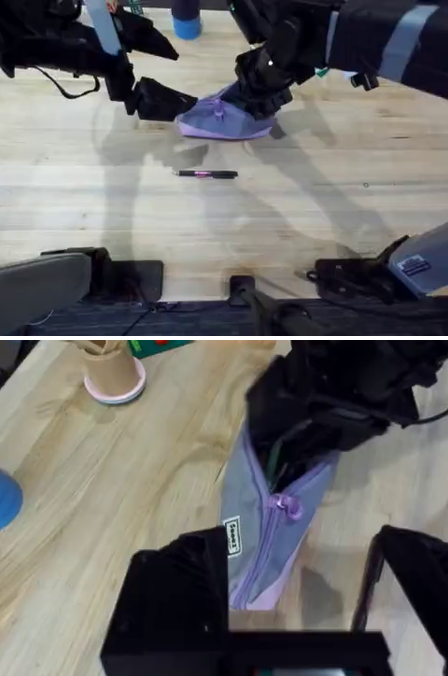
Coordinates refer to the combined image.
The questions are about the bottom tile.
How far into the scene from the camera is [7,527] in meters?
0.385

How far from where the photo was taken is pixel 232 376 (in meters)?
0.478

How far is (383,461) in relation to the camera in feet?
1.421

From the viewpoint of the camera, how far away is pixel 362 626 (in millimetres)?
351

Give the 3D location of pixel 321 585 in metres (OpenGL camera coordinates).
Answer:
(0.107, -0.084, -0.371)

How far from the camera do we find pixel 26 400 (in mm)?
451

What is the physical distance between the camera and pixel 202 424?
0.445 m

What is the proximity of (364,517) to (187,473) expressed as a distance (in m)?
0.218

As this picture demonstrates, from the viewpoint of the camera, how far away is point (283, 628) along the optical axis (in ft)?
1.159

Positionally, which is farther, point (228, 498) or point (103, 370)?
point (103, 370)

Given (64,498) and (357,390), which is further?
(64,498)

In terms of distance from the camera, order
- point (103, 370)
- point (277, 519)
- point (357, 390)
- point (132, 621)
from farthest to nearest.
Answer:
1. point (103, 370)
2. point (277, 519)
3. point (357, 390)
4. point (132, 621)

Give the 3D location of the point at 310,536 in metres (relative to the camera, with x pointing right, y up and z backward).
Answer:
(0.100, -0.033, -0.392)

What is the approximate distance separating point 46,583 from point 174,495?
16.7 cm

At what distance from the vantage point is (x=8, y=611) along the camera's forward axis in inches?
13.79

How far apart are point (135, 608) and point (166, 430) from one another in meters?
0.356

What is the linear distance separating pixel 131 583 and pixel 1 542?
0.332 metres
